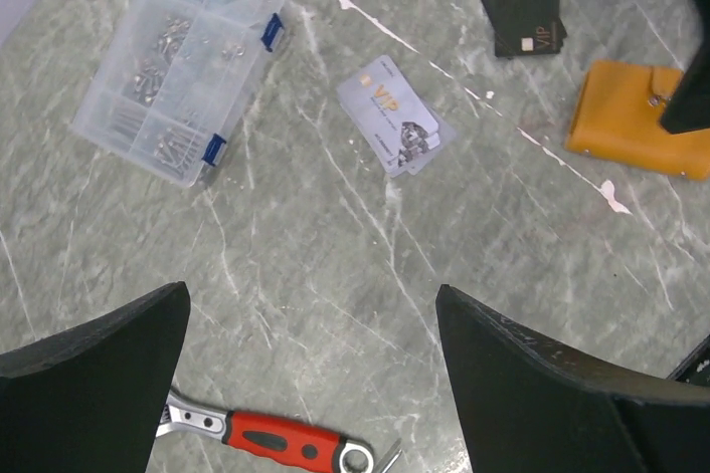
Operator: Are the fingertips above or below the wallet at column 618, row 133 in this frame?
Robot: below
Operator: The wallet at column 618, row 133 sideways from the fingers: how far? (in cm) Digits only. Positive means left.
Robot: -23.3
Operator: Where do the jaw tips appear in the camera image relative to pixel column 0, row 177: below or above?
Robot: below
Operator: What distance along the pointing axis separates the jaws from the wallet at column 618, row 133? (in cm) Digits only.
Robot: 20.3
